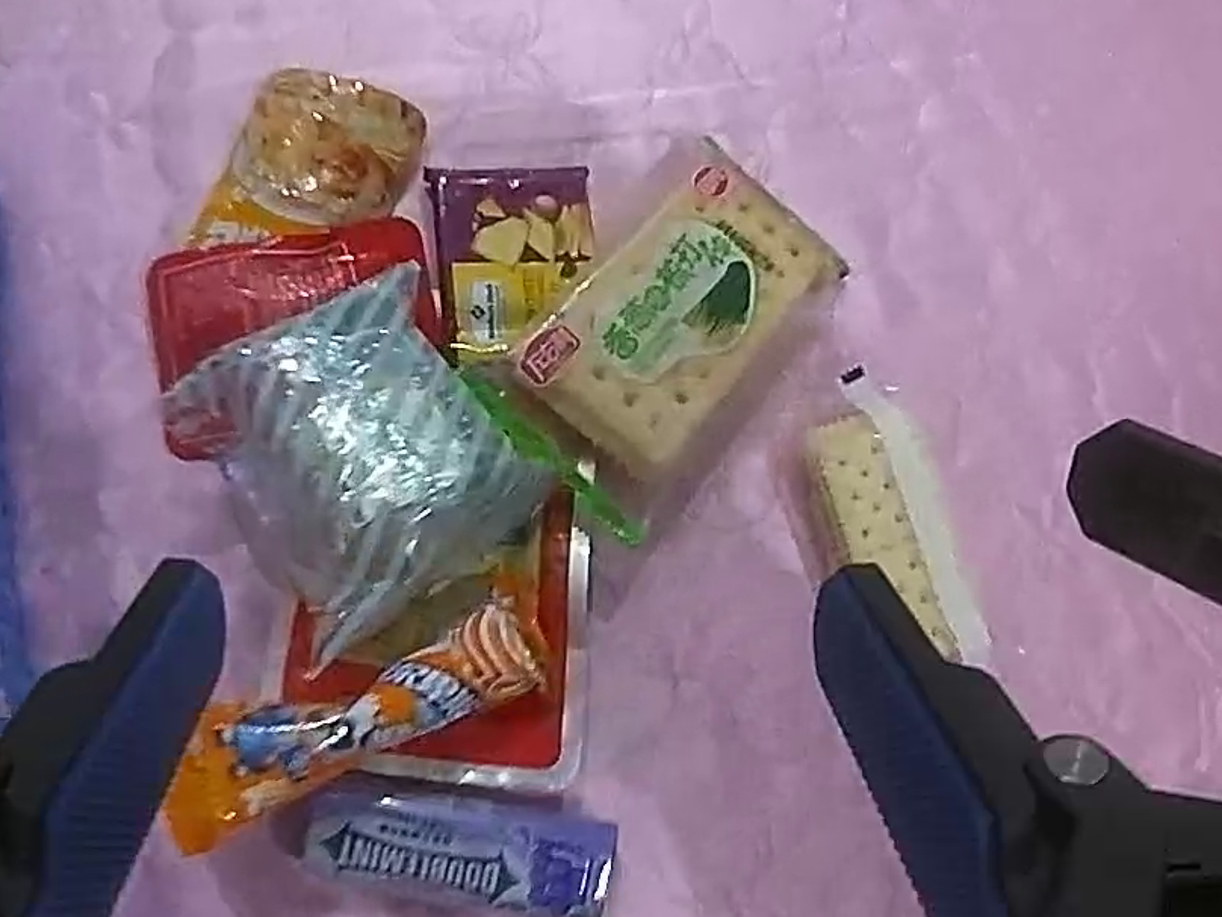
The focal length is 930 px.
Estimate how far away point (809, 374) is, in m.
0.267
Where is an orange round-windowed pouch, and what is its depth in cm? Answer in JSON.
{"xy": [327, 153], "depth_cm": 26.6}
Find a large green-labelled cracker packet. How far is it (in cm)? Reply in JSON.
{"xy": [675, 312], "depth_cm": 25.0}
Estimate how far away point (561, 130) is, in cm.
29.0
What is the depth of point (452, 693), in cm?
19.9
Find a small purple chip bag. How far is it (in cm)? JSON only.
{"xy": [508, 251], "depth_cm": 26.2}
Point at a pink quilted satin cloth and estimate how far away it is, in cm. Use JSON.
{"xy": [1030, 153], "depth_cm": 31.8}
